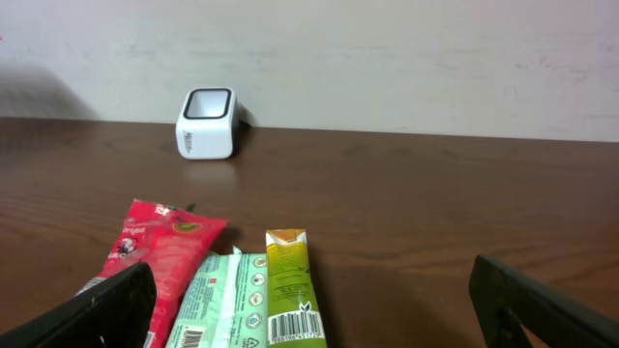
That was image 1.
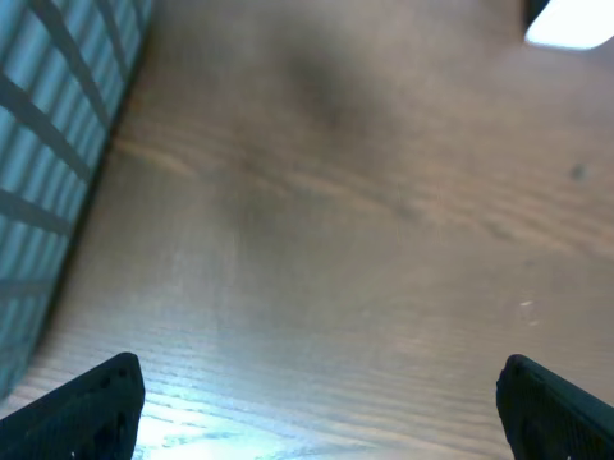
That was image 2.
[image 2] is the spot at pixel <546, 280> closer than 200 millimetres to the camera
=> No
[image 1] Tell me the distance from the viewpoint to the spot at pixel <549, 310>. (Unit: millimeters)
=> 66 millimetres
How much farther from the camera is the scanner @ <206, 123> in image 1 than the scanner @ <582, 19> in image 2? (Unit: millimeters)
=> 120 millimetres
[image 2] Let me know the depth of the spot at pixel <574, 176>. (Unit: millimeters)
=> 382 millimetres
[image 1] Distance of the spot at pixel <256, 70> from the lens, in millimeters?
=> 574 millimetres
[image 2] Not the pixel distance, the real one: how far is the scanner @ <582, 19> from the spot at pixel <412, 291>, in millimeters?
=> 294 millimetres
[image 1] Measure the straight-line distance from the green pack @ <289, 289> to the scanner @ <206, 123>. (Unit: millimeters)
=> 341 millimetres
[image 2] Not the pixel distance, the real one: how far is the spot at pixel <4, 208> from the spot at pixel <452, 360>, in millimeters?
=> 315 millimetres
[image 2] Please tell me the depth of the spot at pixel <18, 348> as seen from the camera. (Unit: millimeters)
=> 235 millimetres
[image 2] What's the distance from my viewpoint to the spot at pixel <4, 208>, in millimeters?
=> 170 millimetres
